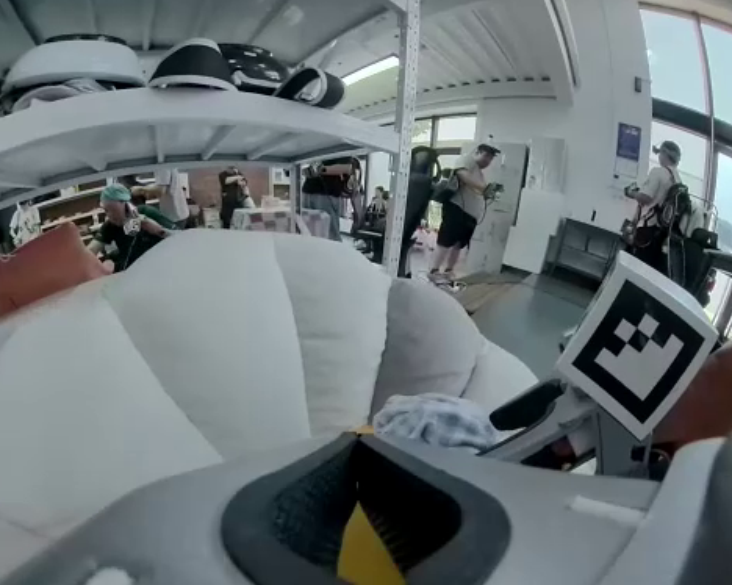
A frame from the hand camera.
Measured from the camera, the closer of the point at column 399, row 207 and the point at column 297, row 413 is the point at column 297, row 413.
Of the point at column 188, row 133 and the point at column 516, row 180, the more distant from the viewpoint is the point at column 516, row 180.
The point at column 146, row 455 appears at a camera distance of 14.2 centimeters.
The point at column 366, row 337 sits 40.8 centimeters from the camera.
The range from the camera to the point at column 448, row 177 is 232.2 centimeters.
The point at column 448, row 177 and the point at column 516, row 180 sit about 101.3 centimeters from each other.
